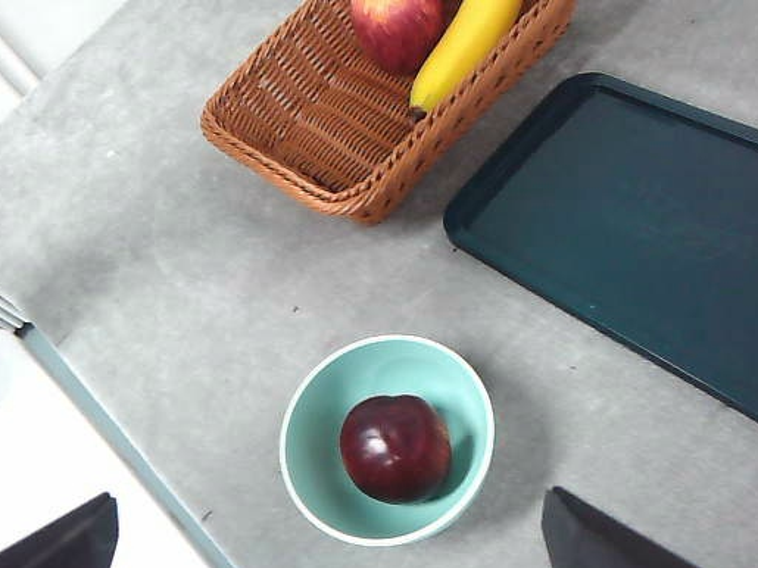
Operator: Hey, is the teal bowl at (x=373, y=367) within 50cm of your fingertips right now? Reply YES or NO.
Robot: YES
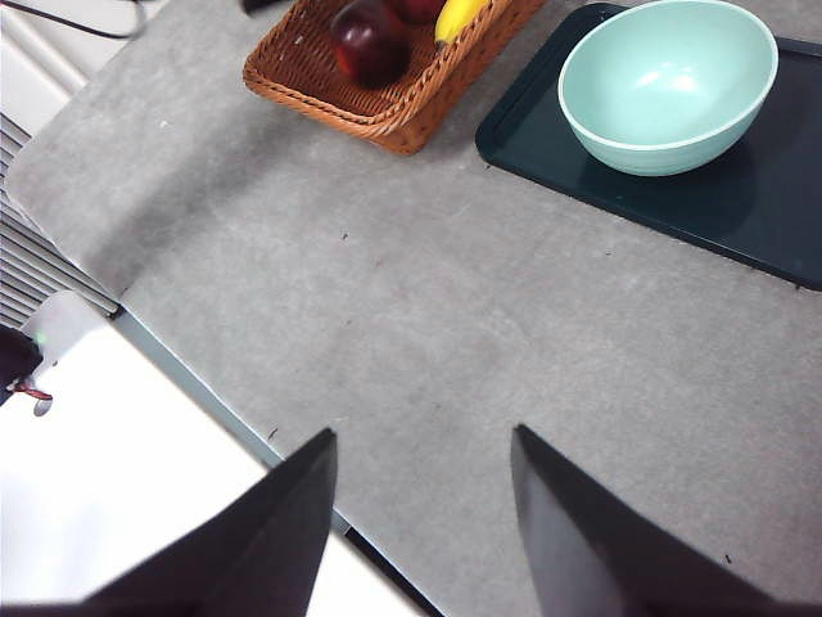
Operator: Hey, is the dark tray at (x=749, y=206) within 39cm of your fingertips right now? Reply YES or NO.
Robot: YES
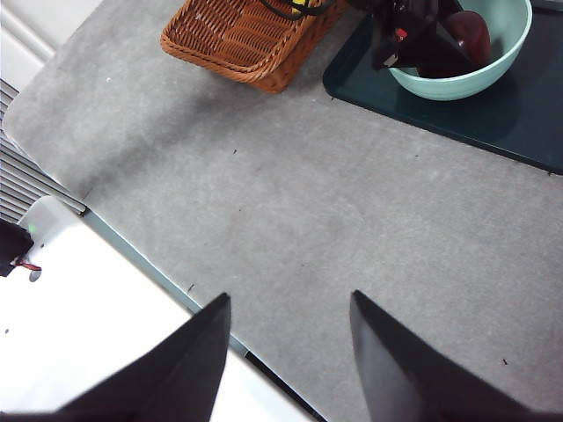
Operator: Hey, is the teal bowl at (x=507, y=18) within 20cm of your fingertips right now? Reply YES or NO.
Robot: NO
